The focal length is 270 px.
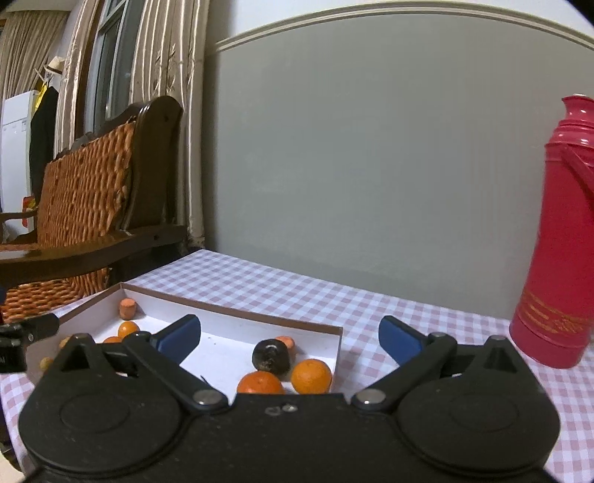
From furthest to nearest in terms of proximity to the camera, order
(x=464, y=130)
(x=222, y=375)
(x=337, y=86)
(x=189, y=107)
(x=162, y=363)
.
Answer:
(x=189, y=107), (x=337, y=86), (x=464, y=130), (x=222, y=375), (x=162, y=363)

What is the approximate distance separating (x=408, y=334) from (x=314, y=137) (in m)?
0.485

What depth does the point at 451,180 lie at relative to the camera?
39.8 centimetres

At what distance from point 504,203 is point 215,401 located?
492 mm

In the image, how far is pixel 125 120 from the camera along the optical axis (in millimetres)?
660

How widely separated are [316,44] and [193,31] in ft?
1.192

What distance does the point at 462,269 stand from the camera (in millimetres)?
421

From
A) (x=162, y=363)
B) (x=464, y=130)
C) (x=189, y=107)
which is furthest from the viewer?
(x=189, y=107)

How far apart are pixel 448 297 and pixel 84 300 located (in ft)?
2.153

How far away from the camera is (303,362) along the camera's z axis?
9.97 inches

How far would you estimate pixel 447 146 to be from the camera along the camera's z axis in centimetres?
38.7

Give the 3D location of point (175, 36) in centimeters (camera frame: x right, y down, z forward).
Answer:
(-32.7, -60.5, 55.6)

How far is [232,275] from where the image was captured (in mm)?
535

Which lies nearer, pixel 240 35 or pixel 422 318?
pixel 422 318

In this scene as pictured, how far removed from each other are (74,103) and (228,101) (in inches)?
62.97

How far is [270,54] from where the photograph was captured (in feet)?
1.678

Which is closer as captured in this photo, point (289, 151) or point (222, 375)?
point (222, 375)

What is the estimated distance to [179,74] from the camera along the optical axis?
58.2cm

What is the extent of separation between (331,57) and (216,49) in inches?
13.60

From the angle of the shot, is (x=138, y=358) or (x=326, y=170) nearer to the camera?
(x=138, y=358)

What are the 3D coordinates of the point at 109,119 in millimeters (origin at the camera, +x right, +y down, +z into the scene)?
(-652, -472, 751)

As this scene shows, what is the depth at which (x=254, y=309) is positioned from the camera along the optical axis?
0.418 m

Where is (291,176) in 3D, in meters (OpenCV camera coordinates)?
(0.001, -0.155, 0.564)
